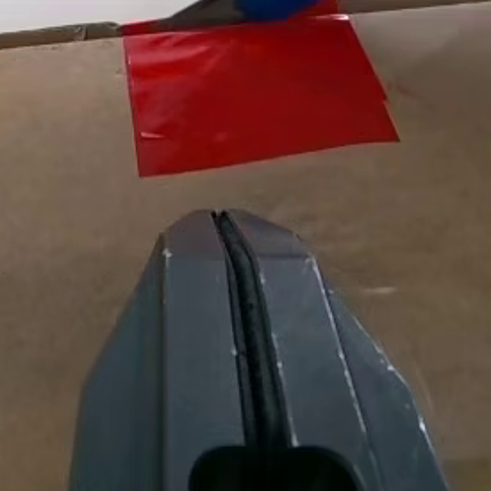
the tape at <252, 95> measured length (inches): 2
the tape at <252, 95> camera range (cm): 13
